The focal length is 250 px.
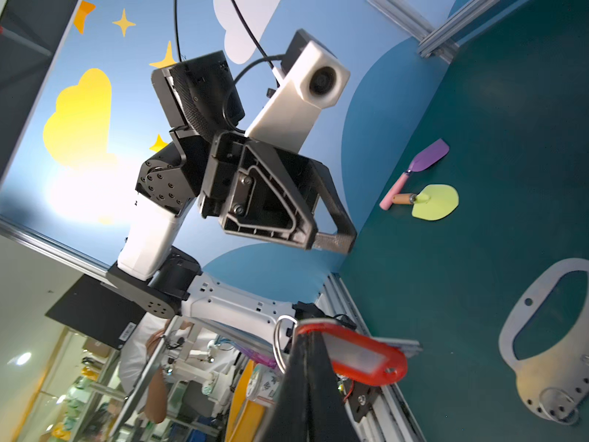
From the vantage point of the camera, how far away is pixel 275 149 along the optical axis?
0.625 ft

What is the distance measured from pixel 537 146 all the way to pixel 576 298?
0.204 m

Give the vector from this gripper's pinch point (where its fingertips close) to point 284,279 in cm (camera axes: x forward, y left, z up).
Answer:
(71.8, 3.2, -12.7)

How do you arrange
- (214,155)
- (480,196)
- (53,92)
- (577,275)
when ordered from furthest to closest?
(53,92), (480,196), (577,275), (214,155)

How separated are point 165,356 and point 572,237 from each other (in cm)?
109.4

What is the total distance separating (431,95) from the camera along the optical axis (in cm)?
71.8

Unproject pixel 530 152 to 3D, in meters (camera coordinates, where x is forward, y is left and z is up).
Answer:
(0.332, -0.336, 0.091)

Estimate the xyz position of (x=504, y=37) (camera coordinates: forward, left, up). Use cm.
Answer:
(49.3, -45.6, 37.2)

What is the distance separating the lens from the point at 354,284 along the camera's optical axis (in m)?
0.637

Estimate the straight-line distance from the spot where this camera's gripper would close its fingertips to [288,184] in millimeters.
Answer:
96

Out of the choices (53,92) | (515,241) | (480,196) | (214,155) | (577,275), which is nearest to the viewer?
(214,155)

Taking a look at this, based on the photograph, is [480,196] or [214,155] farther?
[480,196]

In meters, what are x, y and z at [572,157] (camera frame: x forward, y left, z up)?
(0.279, -0.335, 0.072)

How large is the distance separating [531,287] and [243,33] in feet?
2.607

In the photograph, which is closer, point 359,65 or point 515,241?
point 515,241

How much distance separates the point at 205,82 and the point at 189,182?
10.3cm

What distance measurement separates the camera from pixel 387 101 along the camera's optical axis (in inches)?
28.26

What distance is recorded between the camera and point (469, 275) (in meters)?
0.345

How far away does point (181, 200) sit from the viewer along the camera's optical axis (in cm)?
31.0

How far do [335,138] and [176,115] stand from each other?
1.845ft

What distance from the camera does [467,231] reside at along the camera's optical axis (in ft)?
1.238

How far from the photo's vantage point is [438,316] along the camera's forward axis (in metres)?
0.366

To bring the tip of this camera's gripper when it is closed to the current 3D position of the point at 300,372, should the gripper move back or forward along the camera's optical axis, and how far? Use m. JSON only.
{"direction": "back", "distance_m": 0.023}

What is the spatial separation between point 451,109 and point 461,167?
0.206 m

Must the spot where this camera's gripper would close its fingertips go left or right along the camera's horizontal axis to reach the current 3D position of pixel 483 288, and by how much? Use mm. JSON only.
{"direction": "right", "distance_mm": 242}

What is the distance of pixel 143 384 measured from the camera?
2.818 ft
